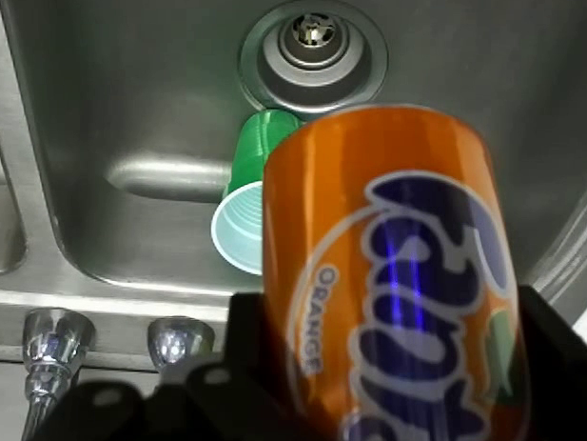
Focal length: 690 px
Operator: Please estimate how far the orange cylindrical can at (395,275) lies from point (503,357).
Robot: Close to 2.5 centimetres.
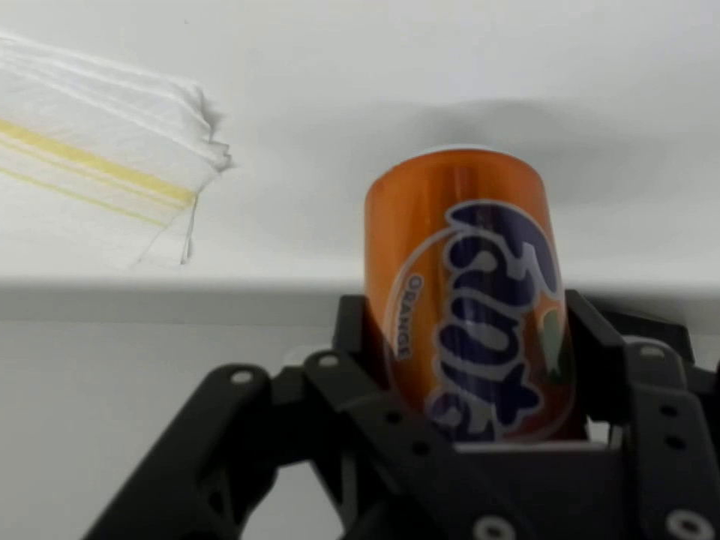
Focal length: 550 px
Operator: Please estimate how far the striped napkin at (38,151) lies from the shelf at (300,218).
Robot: Close to 11.5 centimetres.
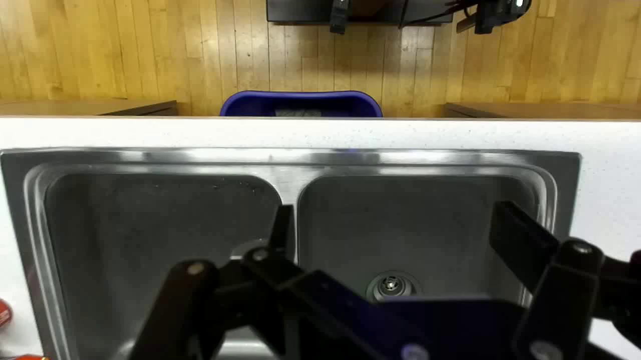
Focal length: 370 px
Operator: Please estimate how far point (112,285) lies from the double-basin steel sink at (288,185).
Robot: Close to 43.5 centimetres.
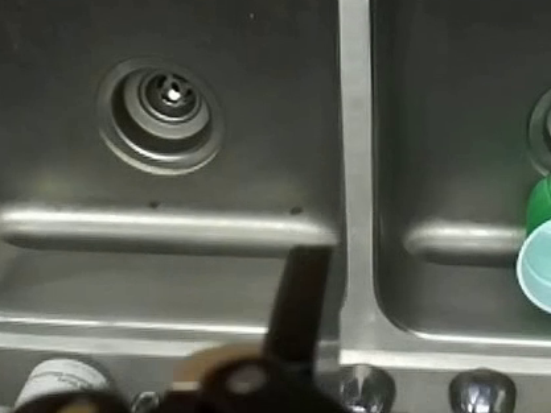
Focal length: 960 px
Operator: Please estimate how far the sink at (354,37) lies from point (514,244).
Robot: Close to 29.3 centimetres.
